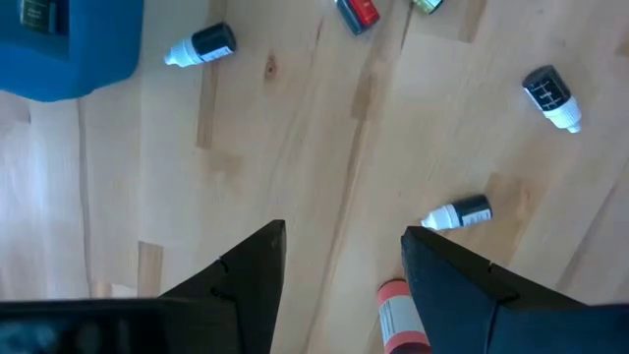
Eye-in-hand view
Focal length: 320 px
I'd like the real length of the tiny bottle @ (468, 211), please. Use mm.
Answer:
close to 48 millimeters
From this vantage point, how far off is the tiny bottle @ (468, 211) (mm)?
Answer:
225 millimeters from the camera.
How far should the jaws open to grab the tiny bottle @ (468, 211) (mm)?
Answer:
Something like 18 millimeters.
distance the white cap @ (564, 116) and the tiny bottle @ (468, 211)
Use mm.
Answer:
It comes to 84 millimeters.
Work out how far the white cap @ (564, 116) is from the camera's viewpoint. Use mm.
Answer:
Roughly 201 millimeters from the viewpoint.
